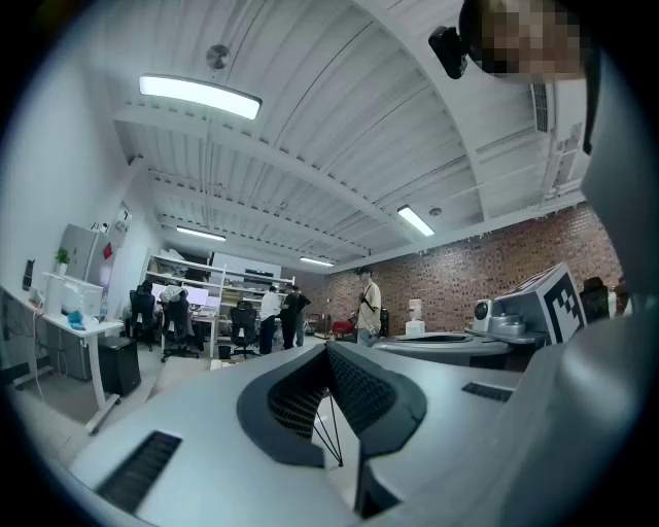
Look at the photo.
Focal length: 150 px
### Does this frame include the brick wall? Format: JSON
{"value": true}

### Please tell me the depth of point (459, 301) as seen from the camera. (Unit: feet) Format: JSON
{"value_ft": 8.0}

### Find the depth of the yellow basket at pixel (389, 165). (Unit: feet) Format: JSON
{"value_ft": null}

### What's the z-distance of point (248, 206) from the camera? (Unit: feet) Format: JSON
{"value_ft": 8.8}

